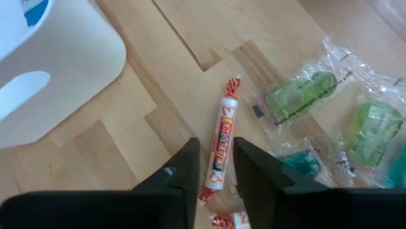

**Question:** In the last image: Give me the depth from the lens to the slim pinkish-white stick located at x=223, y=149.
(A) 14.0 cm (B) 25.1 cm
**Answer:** (A) 14.0 cm

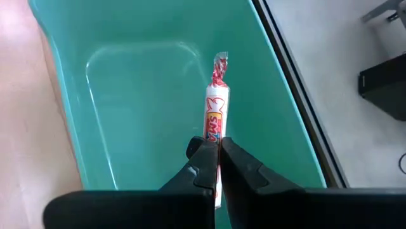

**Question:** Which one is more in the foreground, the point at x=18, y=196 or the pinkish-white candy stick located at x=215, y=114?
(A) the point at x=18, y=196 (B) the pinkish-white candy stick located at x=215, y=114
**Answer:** (B) the pinkish-white candy stick located at x=215, y=114

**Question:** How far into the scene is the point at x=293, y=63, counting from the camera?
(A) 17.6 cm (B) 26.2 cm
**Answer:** (B) 26.2 cm

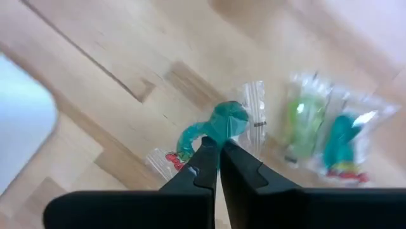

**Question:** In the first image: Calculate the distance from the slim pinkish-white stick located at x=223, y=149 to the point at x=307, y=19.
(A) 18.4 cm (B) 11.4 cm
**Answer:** (B) 11.4 cm

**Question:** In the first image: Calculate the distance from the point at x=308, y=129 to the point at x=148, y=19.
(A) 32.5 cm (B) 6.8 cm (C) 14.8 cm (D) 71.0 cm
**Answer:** (C) 14.8 cm

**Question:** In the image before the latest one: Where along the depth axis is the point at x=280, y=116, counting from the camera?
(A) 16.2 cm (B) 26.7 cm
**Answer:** (A) 16.2 cm

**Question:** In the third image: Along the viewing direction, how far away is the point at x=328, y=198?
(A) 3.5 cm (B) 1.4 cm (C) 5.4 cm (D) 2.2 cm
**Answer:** (A) 3.5 cm

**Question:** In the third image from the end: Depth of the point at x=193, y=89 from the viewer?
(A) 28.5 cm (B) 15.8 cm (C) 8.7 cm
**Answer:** (B) 15.8 cm

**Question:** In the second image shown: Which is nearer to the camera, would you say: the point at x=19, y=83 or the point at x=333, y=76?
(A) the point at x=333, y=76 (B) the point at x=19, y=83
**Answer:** (B) the point at x=19, y=83

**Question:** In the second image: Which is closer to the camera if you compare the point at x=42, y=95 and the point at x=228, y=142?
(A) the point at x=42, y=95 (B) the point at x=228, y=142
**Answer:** (B) the point at x=228, y=142

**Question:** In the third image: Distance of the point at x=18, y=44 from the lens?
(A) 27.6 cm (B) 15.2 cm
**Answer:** (B) 15.2 cm

